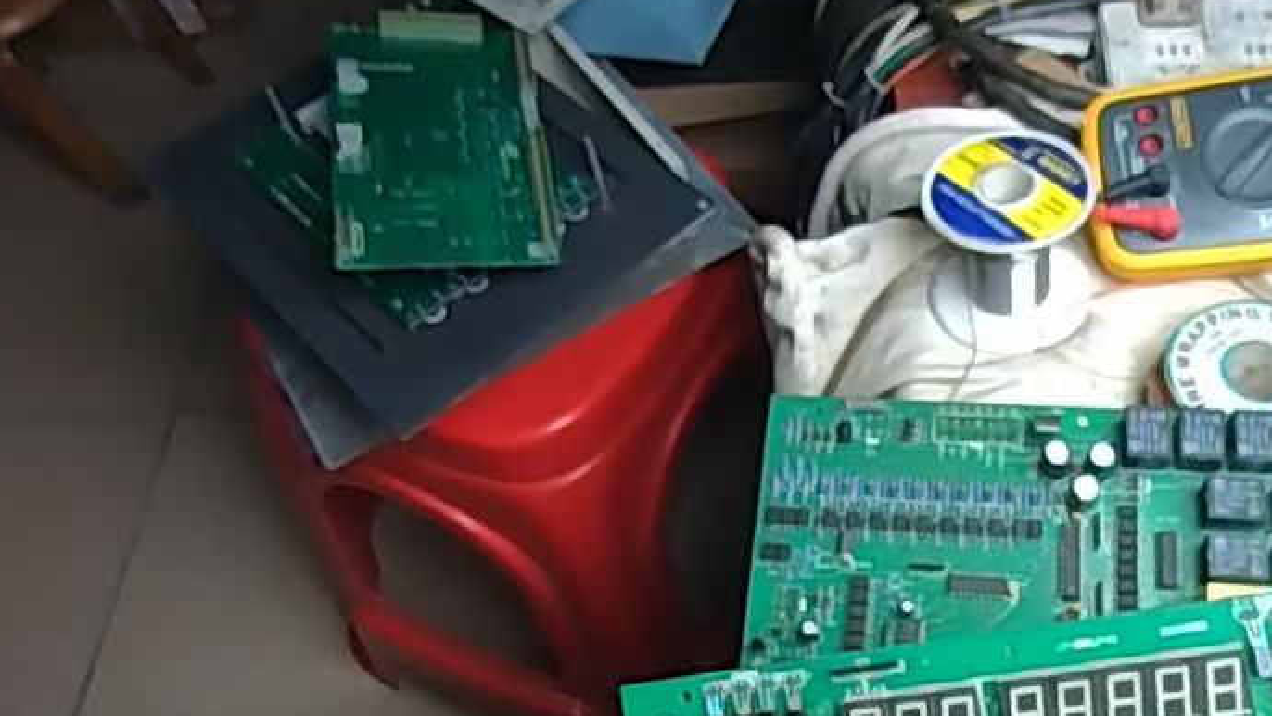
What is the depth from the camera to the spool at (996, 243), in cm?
51.2
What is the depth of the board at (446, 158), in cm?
74.9
